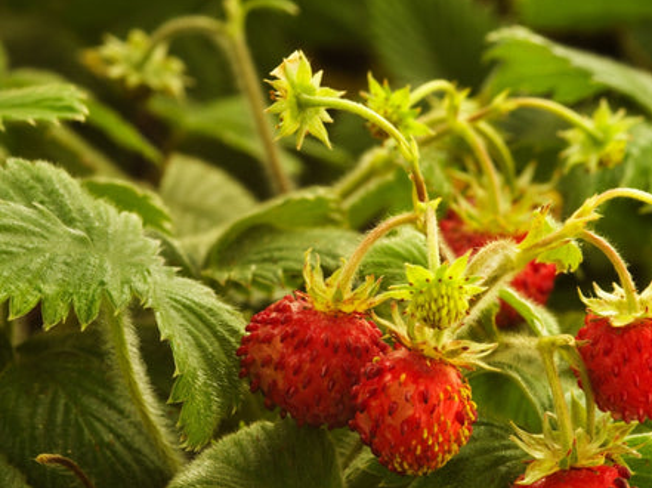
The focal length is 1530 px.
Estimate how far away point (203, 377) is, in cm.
16.5
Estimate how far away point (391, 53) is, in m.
0.30
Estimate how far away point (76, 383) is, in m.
0.18
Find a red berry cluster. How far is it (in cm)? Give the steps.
Pixel: (358, 382)
Endpoints: (246, 329), (467, 438)
Size in pixels = √((467 - 246)² + (438 - 329)²) = 246 px
Physical size ≈ 2.5 cm
Distance = focal length × physical size / size in pixels = 1530 × 2.5 / 246 = 15.5 cm
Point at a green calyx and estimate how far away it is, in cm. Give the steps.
Pixel: (577, 448)
Endpoints: (527, 453), (632, 431)
Size in pixels = √((632 - 527)² + (453 - 431)²) = 107 px
Physical size ≈ 1.1 cm
Distance = focal length × physical size / size in pixels = 1530 × 1.1 / 107 = 15.7 cm
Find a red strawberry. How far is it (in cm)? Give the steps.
Pixel: (308, 358)
Endpoints: (241, 340), (358, 371)
Size in pixels = √((358 - 241)² + (371 - 340)²) = 121 px
Physical size ≈ 1.3 cm
Distance = focal length × physical size / size in pixels = 1530 × 1.3 / 121 = 16.4 cm
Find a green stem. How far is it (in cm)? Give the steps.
Pixel: (241, 77)
Endpoints: (195, 15), (291, 187)
Size in pixels = √((291 - 195)² + (187 - 15)²) = 197 px
Physical size ≈ 3.1 cm
Distance = focal length × physical size / size in pixels = 1530 × 3.1 / 197 = 24.1 cm
